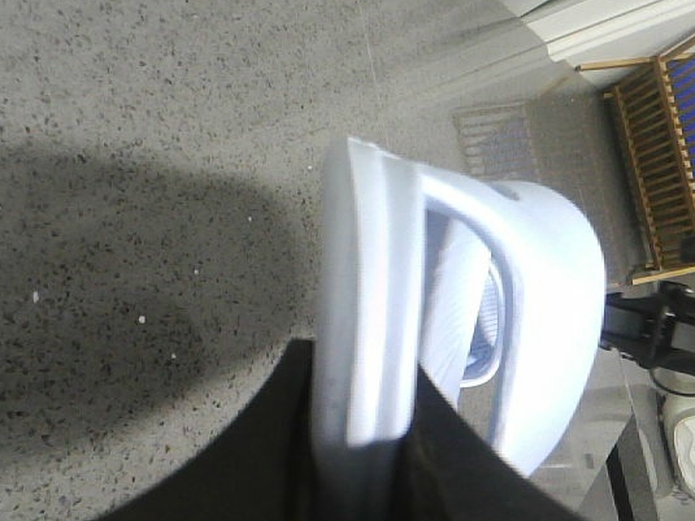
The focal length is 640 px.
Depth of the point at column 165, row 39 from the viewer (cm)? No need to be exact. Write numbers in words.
thirty-two centimetres

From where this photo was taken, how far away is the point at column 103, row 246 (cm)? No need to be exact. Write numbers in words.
twenty-six centimetres

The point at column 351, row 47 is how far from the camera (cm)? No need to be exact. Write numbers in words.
fifty centimetres

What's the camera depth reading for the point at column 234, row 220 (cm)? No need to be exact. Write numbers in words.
thirty-three centimetres

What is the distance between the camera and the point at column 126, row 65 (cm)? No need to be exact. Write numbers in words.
twenty-nine centimetres

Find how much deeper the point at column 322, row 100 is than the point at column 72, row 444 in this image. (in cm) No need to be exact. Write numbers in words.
twenty-one centimetres

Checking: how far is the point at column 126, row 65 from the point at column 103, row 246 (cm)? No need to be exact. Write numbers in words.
nine centimetres

